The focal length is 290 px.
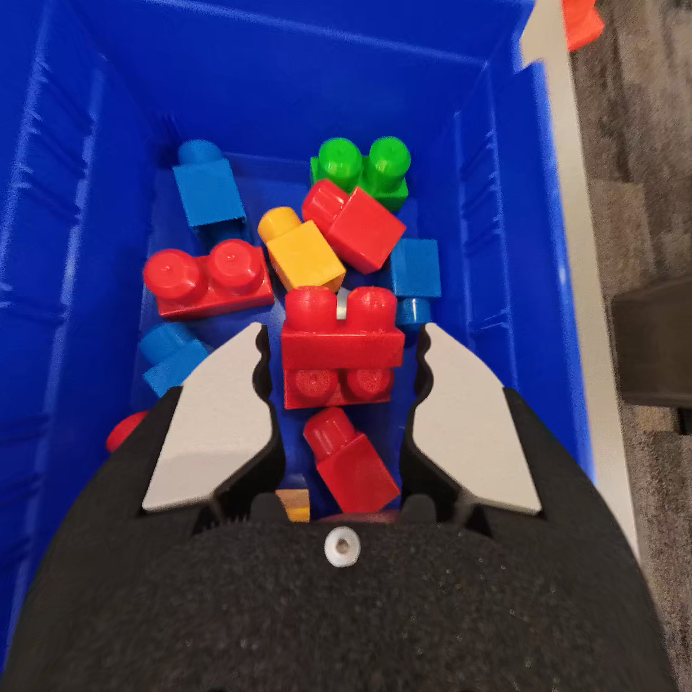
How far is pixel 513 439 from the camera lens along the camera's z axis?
0.07 metres

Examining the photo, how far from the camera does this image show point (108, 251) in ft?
0.49

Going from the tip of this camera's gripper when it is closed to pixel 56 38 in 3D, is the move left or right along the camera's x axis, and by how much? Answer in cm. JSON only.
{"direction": "left", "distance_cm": 12.1}

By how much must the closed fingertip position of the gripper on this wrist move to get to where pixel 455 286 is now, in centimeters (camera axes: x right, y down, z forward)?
(6.5, -2.6, 2.9)

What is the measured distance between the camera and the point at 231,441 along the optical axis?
0.07m

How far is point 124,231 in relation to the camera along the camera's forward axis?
162mm

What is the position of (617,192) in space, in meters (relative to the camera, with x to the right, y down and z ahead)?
(1.126, -0.638, 1.205)

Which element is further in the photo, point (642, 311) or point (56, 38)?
point (642, 311)

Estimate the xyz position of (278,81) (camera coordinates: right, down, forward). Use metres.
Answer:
(-0.037, -0.146, 0.161)

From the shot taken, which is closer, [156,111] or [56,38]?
[56,38]

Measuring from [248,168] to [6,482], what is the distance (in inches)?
8.15

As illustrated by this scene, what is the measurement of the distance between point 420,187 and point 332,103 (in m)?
0.08

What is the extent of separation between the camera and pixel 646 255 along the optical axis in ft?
3.88

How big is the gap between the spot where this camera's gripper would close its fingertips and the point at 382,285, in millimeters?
65

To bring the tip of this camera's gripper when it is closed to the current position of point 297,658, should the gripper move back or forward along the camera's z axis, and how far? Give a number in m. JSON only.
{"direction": "back", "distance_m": 0.105}

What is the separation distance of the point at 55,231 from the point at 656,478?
63.70 inches

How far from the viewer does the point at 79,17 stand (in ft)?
0.43

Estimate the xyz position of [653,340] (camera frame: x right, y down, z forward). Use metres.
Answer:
(1.057, -0.020, 0.998)

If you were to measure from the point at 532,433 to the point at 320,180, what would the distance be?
0.17 m

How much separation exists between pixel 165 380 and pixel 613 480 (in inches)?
12.17

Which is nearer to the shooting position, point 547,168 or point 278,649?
point 278,649

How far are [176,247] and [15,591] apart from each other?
0.18m

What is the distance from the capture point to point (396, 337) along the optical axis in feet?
0.47

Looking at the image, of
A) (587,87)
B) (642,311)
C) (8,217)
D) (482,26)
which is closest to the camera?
(8,217)

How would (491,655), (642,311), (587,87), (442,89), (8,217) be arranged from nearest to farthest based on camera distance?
(491,655) → (8,217) → (442,89) → (642,311) → (587,87)

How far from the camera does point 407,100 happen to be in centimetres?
17.2

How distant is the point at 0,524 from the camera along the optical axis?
0.336 ft
